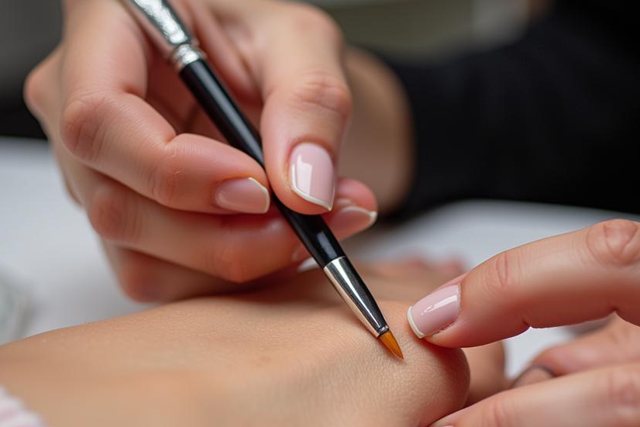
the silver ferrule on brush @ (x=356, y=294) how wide About 6 millimeters.
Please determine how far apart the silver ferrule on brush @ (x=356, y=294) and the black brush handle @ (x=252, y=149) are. roughly 47 millimeters
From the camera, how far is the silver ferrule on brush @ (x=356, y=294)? That's 273 millimeters.
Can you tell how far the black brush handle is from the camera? About 292 millimeters from the camera.
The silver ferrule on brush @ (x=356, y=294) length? I'd guess 20 millimeters.
